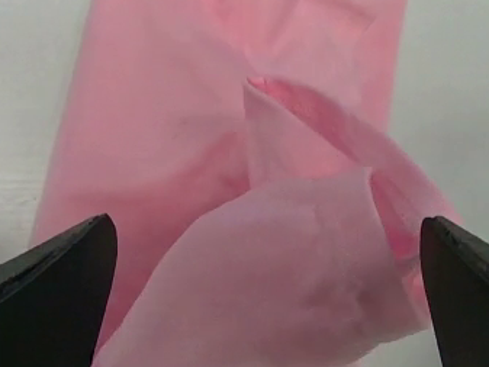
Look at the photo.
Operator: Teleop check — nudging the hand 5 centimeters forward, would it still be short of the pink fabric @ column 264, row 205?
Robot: No
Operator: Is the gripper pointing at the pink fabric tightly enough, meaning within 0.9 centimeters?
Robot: No
